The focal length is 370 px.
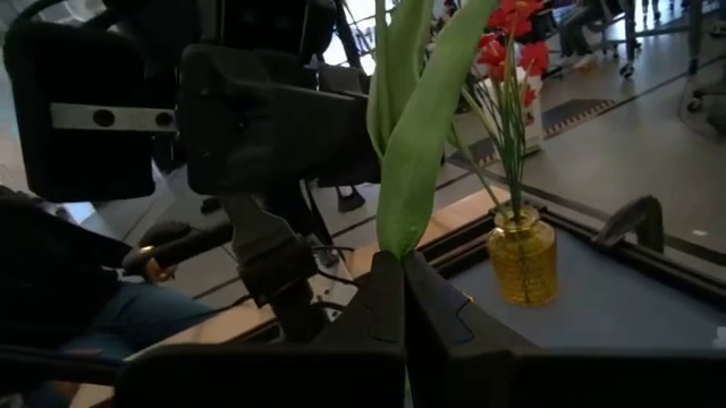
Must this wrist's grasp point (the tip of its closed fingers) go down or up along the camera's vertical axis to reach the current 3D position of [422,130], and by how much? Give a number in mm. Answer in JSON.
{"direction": "up", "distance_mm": 40}

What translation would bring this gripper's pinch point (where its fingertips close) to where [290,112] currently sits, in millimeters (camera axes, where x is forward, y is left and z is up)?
(27, 39, 53)

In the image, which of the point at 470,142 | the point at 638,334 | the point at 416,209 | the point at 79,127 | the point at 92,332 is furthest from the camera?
the point at 470,142

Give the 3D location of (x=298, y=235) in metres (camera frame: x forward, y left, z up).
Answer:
(0.452, 0.083, -0.036)

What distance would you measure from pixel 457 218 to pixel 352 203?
2436 mm

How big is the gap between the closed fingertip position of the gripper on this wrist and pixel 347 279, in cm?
43.0

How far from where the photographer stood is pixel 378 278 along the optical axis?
8.7 cm

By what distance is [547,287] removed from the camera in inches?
15.75

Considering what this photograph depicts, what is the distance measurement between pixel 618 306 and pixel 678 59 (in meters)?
4.488

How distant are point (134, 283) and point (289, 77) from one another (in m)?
1.448

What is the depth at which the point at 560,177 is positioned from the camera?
7.765 ft

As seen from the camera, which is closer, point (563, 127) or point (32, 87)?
point (32, 87)

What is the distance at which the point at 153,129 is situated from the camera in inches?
5.90

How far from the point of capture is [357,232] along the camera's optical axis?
2.524 meters

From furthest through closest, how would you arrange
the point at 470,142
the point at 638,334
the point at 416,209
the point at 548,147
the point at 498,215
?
the point at 470,142
the point at 548,147
the point at 498,215
the point at 638,334
the point at 416,209

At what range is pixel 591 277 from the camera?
41.6 cm

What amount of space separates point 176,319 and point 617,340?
4.094 ft

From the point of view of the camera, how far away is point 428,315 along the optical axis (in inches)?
2.82

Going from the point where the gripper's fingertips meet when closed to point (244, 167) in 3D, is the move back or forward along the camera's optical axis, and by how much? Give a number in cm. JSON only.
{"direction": "forward", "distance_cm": 3.9}

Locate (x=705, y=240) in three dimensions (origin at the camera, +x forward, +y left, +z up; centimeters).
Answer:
(152.3, -141.0, -14.7)

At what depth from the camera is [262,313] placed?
561 mm

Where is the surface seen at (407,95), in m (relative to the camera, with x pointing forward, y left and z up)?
(0.117, -0.013, 0.035)

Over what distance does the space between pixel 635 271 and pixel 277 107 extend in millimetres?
437

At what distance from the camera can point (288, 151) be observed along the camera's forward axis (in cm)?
13.8

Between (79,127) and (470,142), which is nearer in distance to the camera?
(79,127)

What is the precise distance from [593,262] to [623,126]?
2.920m

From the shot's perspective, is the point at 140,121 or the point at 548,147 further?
the point at 548,147
